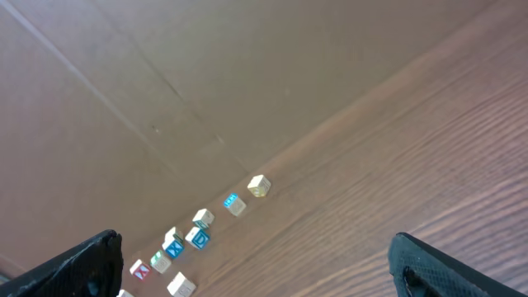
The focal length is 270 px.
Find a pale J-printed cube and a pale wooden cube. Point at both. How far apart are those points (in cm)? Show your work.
Pale J-printed cube: at (259, 186), depth ≈ 51.6 cm
Pale wooden cube: at (204, 218), depth ≈ 57.5 cm
Offset in the image plane ≈ 14.3 cm
Depth offset = 57.5 − 51.6 = 5.9 cm
Straight-line distance = √(offset in the image plane² + depth offset²) = √(14.3² + 5.9²) = 15.5 cm
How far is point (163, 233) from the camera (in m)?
0.759
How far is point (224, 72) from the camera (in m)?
0.569
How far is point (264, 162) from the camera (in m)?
0.657
